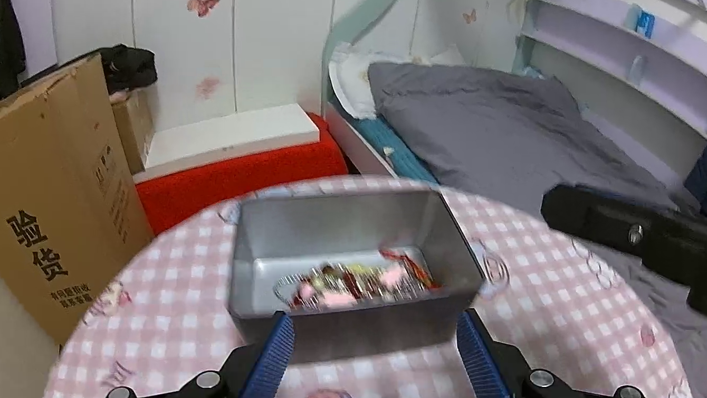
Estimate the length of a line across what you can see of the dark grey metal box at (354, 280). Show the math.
Real size ~ 10.9 cm
Edge pixels: (350, 194), (359, 355)
Size in the image = sqrt((359 - 350)**2 + (355 - 194)**2) = 161 px
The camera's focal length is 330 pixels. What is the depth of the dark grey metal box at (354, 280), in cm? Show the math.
Distance from the camera = focal length * real size / size in the image = 330 * 10.9 / 161 = 22.3 cm
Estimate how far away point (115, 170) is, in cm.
63.3
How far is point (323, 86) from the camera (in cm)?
128.0
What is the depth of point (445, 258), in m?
0.23
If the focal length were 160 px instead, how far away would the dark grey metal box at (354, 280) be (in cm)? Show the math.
Distance from the camera = focal length * real size / size in the image = 160 * 10.9 / 161 = 10.8 cm
